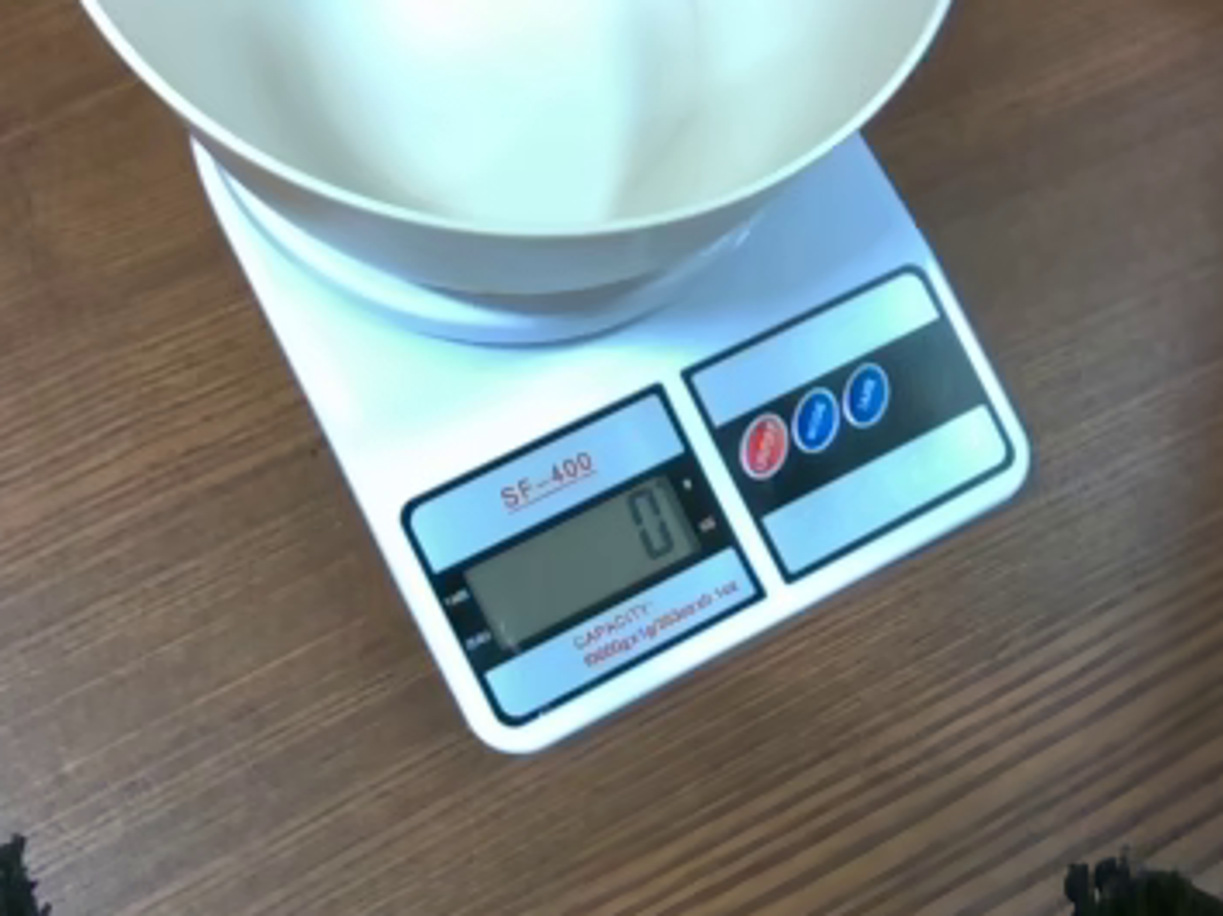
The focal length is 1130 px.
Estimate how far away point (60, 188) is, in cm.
28.0
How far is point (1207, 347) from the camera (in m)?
0.30
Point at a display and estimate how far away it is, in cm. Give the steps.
Pixel: (627, 537)
Endpoints: (486, 613), (681, 508)
Apparent span = sqrt((681 - 486)^2 + (613 - 508)^2) = 221 px
Actual span: about 5.0 cm
Depth = focal length * actual span / apparent span = 1130 * 5.0 / 221 = 25.6 cm
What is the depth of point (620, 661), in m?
0.25
